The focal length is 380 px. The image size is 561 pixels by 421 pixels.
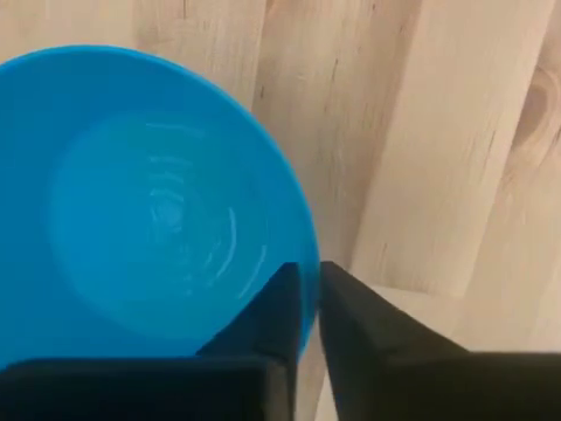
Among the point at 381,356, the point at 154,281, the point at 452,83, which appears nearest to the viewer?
the point at 381,356

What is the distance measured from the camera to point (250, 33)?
13.3cm

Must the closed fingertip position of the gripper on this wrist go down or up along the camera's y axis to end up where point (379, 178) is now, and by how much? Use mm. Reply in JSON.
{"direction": "up", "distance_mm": 31}

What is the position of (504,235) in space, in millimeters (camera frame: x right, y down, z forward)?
(83, 9, 141)

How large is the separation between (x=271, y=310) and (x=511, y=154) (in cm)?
11.1

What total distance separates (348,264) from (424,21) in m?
0.09

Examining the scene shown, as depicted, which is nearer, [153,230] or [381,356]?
[381,356]

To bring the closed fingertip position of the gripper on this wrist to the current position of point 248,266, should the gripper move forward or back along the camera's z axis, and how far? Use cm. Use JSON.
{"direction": "forward", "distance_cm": 3.7}

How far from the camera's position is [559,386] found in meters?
0.04

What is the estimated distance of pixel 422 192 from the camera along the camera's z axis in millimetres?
140

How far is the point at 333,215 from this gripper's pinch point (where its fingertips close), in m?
0.04

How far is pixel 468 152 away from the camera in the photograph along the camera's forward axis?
136 mm

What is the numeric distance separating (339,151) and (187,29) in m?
0.07

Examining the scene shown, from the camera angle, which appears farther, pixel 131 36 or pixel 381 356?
pixel 131 36

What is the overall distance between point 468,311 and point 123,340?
5.45 inches

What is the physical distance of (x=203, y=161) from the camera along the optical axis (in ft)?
0.45

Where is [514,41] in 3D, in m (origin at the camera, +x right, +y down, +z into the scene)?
(0.078, -0.056, 0.126)

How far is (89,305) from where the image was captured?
0.15 m

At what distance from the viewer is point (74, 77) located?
0.11 m

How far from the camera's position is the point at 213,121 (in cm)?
12.9

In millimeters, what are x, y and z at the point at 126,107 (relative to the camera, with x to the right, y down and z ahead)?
(-52, -35, 128)

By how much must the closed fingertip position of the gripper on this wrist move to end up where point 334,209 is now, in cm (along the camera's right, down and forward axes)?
(1.2, -2.0, 3.6)

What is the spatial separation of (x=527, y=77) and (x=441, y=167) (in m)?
0.04

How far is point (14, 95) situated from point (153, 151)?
0.04m

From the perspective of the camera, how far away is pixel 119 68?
0.10 meters

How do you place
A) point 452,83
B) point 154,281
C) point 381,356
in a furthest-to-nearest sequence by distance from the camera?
point 154,281 → point 452,83 → point 381,356

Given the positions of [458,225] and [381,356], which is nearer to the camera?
[381,356]
